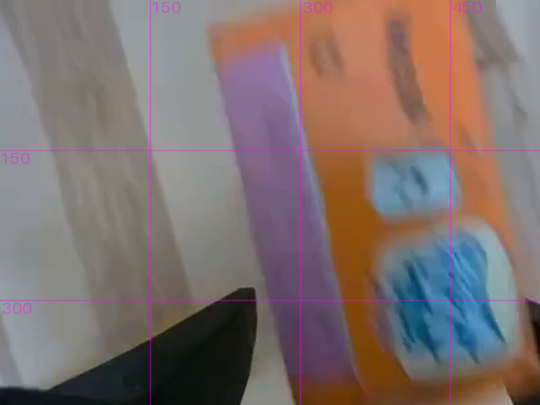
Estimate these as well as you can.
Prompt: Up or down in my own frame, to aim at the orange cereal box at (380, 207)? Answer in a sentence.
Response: To be aimed dead at the orange cereal box at (380, 207), I should move in my camera view up.

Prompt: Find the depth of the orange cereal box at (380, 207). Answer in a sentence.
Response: From the viewpoint of this photo, the orange cereal box at (380, 207) is 6.9 cm away.

